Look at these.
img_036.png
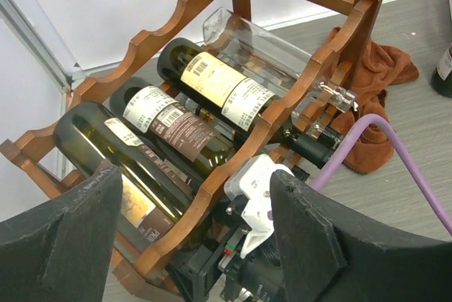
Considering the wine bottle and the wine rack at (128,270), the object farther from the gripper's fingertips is the wine bottle.
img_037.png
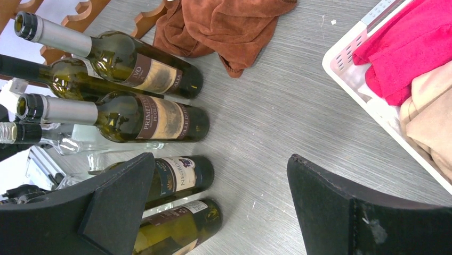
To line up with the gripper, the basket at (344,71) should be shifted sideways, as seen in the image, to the left.
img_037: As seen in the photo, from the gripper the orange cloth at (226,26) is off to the right.
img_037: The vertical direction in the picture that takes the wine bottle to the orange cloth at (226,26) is up.
